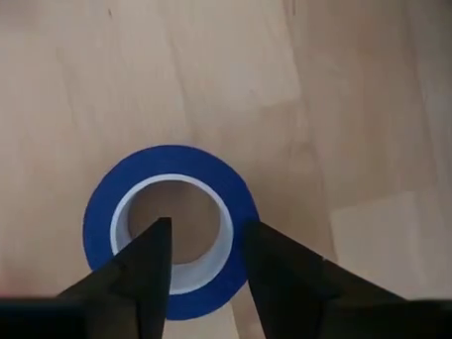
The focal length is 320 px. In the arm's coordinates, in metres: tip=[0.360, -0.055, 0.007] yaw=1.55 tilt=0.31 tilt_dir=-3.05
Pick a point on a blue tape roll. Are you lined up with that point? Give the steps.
Blue tape roll: at (207, 281)
Going straight down, the gripper lands at: (209, 219)
Gap right in the picture ≈ -0.003 m
Gap up in the picture ≈ -0.016 m
Picture right, in the arm's axes = (cos(yaw), sin(yaw)) = (cos(1.55), sin(1.55)) = (0.021, 1.000)
Picture up, in the arm's axes = (-sin(yaw), cos(yaw)) = (-1.000, 0.021)
Move = gap right × picture right + gap up × picture up = -0.003 × (0.021, 1.000) + (-0.016) × (-1.000, 0.021) = (0.016, -0.003) m
Target = tip + move = (0.360, -0.055) + (0.016, -0.003) = (0.376, -0.058) m
Length of the move = √(0.016² + (-0.003)²) = 0.016 m
Lined up (within 0.02 m)? 0.016 < 0.02, so yes
